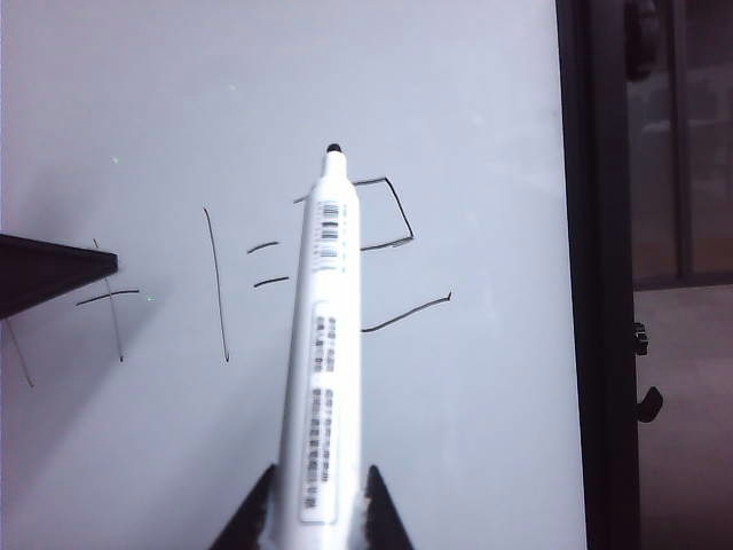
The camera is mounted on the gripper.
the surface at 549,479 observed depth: 425 millimeters
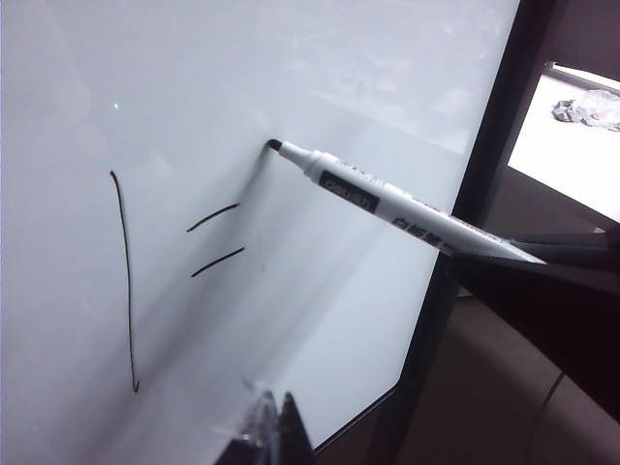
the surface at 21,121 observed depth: 139 millimeters
